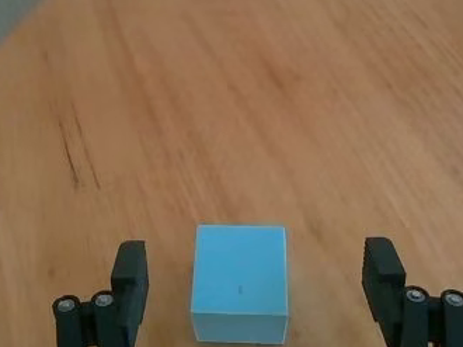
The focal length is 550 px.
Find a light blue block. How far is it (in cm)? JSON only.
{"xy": [242, 284], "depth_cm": 17.2}
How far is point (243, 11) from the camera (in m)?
0.297
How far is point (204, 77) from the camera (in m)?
0.268
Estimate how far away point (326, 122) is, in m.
0.248
